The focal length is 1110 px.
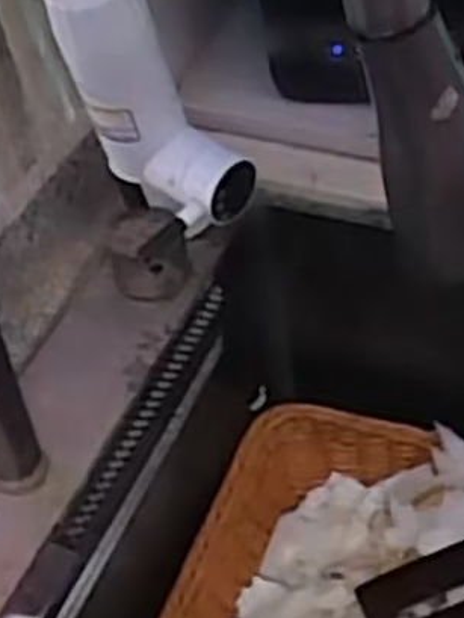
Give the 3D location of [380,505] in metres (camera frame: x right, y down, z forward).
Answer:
(0.108, 0.144, 0.810)

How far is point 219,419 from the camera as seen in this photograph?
87.3 cm

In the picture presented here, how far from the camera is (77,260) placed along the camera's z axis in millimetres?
727

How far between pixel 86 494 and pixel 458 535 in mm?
271

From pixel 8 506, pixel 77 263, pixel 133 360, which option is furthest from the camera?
pixel 77 263

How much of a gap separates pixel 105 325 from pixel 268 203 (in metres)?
0.16

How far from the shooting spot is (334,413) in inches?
32.83

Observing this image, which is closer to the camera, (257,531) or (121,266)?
(121,266)

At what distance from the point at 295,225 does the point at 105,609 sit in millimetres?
321

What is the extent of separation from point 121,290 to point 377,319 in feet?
0.74

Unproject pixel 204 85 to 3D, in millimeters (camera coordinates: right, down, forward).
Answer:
(-20, -162, 801)

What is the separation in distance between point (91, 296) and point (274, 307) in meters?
0.17

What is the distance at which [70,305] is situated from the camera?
68.4 centimetres

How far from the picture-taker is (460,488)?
767 mm

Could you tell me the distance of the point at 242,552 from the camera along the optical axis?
788mm

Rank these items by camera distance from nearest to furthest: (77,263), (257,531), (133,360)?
(133,360) → (77,263) → (257,531)

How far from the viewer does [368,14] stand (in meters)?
0.33

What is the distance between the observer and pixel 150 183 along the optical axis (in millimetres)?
677

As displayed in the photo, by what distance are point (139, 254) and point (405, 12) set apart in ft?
1.07

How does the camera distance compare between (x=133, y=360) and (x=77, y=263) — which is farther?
(x=77, y=263)

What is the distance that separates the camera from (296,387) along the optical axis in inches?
34.63

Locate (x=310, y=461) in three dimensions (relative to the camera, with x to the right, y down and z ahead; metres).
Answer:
(0.060, 0.116, 0.844)

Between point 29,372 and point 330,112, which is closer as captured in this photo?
point 29,372
